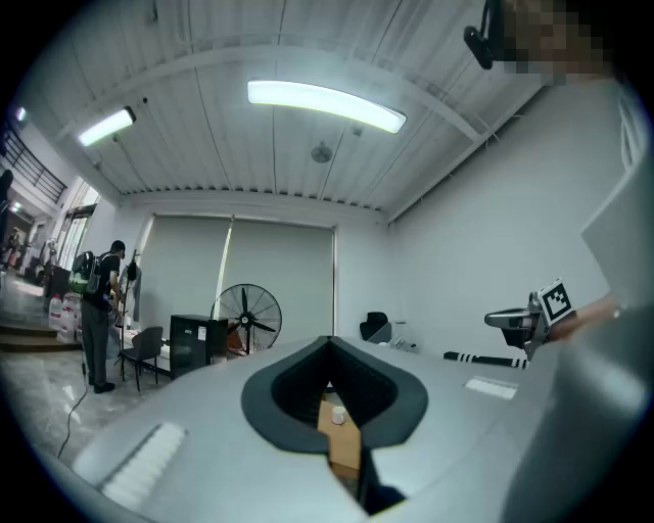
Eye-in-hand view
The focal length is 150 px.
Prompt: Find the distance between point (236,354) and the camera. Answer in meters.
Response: 1.352 meters

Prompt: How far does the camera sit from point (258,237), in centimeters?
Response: 228.4 centimeters

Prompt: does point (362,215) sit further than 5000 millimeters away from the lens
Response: No

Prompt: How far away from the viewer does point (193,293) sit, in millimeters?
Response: 1817 millimeters

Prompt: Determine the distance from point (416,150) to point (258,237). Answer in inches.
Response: 96.8 inches

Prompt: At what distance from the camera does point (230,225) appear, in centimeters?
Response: 223.8 centimeters

